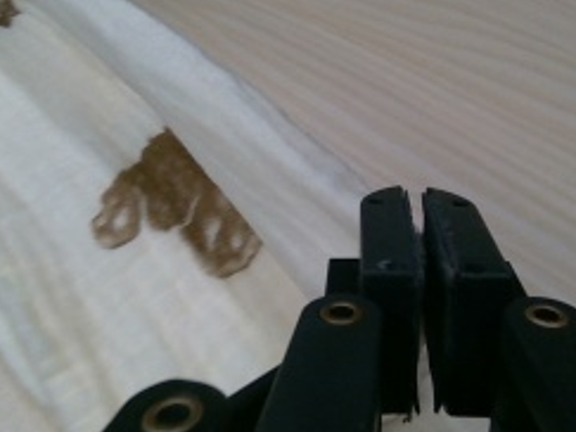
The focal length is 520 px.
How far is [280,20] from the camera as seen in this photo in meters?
0.24

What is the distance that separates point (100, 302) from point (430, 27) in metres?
0.17

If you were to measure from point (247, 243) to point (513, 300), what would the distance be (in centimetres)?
11.5

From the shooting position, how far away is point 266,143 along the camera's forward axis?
0.19 meters

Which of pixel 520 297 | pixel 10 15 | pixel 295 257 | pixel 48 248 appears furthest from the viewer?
pixel 10 15

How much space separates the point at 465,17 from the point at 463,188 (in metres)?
0.10

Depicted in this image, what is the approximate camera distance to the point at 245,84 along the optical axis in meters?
0.22

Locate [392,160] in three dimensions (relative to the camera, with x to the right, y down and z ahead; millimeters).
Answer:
(38, -20, 185)

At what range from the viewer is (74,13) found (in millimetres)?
257

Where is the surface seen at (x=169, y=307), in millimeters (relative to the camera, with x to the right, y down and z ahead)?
(-36, 28, 167)

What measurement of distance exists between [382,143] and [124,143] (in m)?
0.10

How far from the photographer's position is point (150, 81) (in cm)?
22.3

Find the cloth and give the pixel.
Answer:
(252, 160)

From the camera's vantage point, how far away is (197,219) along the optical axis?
184mm

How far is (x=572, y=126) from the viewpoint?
0.18 metres

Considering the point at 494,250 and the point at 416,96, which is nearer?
the point at 494,250

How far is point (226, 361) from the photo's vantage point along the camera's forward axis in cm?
15.4

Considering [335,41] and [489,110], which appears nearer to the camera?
[489,110]
